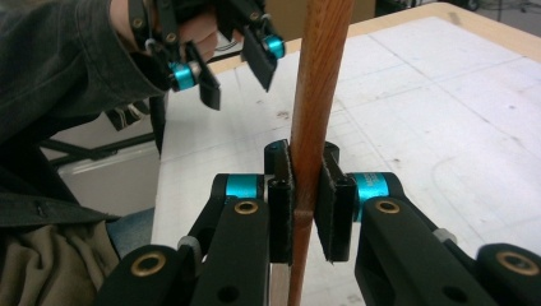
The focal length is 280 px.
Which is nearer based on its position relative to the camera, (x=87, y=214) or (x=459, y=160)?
(x=459, y=160)

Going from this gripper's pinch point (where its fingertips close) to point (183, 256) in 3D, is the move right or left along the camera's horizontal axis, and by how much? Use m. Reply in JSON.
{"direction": "left", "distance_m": 0.027}

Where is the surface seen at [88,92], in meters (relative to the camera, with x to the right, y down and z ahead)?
(-0.199, -0.065, 0.300)

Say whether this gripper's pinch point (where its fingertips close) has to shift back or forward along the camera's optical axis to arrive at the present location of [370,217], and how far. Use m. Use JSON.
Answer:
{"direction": "back", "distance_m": 0.046}

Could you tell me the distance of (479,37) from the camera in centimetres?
42.9

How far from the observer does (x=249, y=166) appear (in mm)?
319

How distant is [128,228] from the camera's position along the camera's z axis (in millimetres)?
359

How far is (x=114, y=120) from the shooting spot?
169.6 centimetres

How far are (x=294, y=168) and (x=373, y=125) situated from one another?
267mm

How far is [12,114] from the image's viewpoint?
29.7 centimetres

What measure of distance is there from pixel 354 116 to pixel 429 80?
0.124m

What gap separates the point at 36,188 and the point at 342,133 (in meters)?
0.457

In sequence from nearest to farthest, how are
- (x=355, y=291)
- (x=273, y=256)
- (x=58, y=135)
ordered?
1. (x=273, y=256)
2. (x=355, y=291)
3. (x=58, y=135)

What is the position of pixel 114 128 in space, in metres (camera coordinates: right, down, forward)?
(-0.969, -0.150, 1.710)

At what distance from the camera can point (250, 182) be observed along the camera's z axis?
0.087m

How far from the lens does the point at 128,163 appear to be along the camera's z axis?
143.5 cm

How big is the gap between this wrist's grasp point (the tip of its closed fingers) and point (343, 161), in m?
0.198

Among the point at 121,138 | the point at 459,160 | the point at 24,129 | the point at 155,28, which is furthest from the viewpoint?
the point at 121,138

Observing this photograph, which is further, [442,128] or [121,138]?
[121,138]

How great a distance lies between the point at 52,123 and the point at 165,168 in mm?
163

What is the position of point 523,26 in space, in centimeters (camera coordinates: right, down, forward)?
(157.4, -78.6, 171.9)

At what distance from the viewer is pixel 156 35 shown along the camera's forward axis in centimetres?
17.8

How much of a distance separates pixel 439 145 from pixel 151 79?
325mm

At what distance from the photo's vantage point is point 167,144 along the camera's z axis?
379mm

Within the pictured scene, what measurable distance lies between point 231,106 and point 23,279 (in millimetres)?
303

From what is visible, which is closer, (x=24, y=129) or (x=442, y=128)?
(x=442, y=128)

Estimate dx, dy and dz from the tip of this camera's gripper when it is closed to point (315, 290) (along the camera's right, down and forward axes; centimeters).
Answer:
(2.6, 9.9, 9.8)
